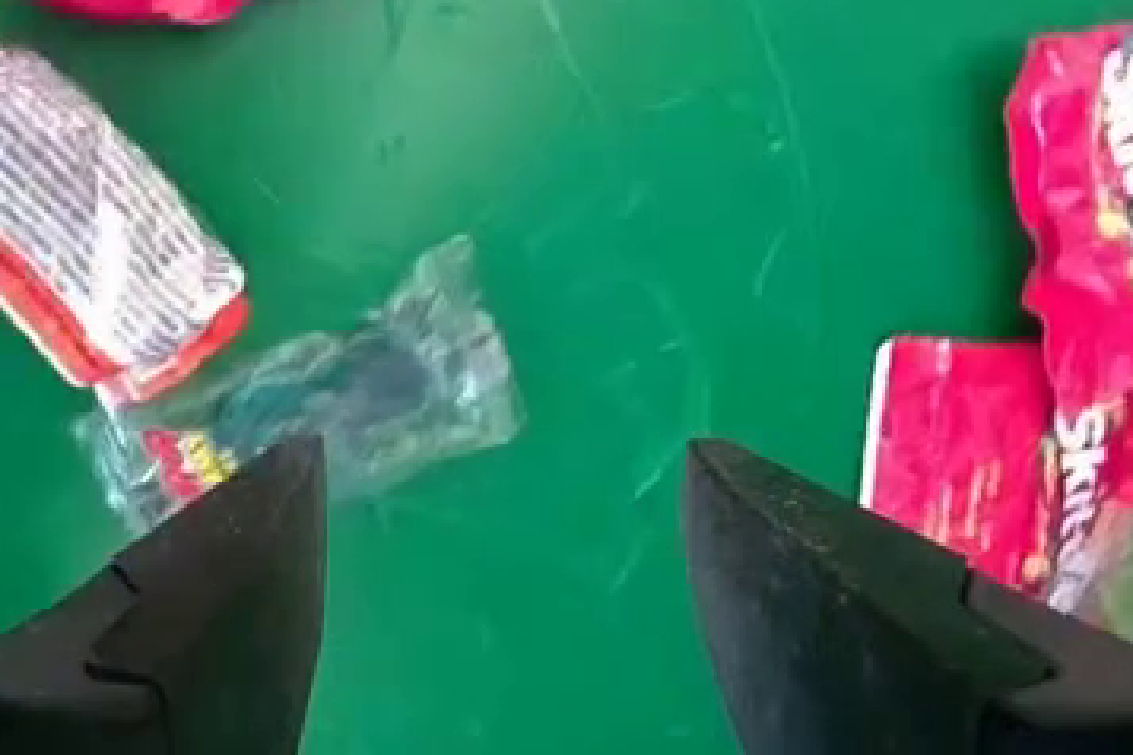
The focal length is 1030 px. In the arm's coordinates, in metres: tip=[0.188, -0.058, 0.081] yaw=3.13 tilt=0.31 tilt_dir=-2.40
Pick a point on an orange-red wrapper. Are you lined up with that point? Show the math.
Orange-red wrapper: pixel (30, 198)
Spot straight below the gripper: (367, 342)
Offset right in the image ~ -0.056 m
Offset up in the image ~ 0.028 m
Image right, in the arm's axes = (cos(yaw), sin(yaw)) = (cos(3.13), sin(3.13)) = (-1.000, 0.012)
Image up, in the arm's axes = (-sin(yaw), cos(yaw)) = (-0.012, -1.000)
Move = offset right * image right + offset up * image up = -0.056 * (-1.000, 0.012) + 0.028 * (-0.012, -1.000) = (0.056, -0.029) m
Goal = tip + move = (0.188, -0.058) + (0.056, -0.029) = (0.244, -0.087) m
Length of the move = sqrt(0.056**2 + (-0.029)**2) = 0.063 m
Lined up (within 0.02 m)? 0.063 >= 0.02, so no
